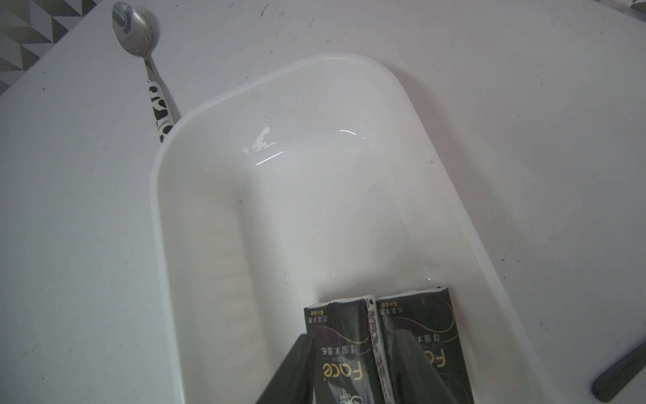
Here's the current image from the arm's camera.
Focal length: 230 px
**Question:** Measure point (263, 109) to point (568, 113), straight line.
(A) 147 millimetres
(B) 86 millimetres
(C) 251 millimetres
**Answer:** C

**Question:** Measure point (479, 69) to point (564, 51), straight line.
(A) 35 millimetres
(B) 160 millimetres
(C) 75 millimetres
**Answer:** C

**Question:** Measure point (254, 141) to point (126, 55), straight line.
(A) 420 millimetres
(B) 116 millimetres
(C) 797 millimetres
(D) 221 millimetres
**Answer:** D

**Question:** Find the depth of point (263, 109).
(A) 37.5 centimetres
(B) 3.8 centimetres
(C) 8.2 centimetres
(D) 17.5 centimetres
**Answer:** D

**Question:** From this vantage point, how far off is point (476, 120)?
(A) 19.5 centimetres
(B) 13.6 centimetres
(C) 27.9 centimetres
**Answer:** A

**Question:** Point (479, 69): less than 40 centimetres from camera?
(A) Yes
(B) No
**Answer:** A

